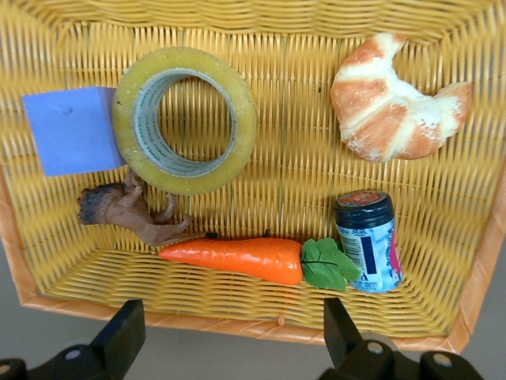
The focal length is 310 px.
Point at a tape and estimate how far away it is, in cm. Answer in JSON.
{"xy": [241, 127], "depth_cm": 23.0}
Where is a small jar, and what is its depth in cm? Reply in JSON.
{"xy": [368, 241], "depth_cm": 24.7}
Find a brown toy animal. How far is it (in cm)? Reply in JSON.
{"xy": [130, 210], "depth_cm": 28.0}
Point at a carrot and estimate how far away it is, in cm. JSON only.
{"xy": [237, 257], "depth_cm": 28.5}
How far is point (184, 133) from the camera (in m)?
0.286
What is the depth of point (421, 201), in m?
0.273
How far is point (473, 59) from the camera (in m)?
0.214
